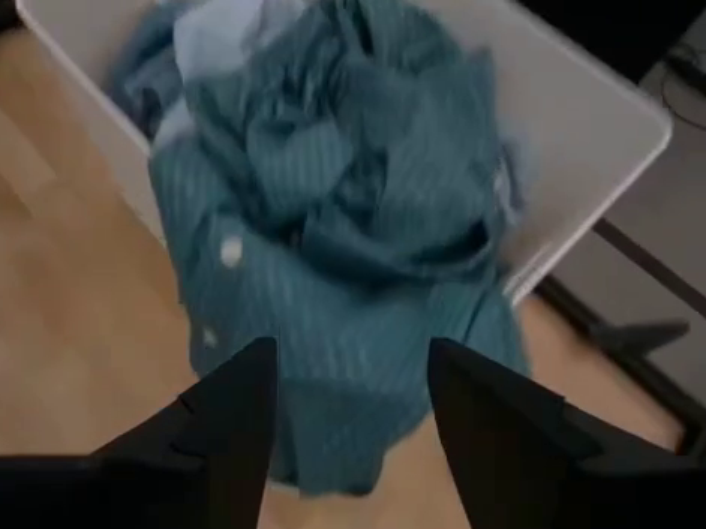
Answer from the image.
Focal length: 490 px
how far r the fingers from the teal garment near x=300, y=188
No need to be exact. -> 20 centimetres
